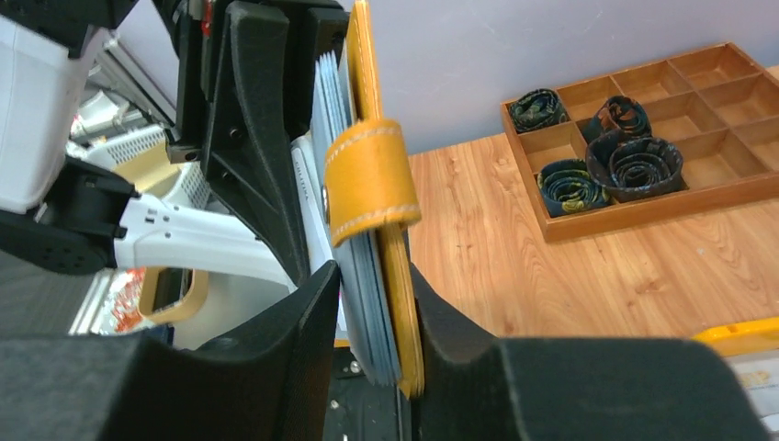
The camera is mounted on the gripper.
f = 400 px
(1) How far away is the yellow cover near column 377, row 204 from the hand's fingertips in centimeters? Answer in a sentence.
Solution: The separation between the fingertips and the yellow cover near column 377, row 204 measures 6.5 centimetres.
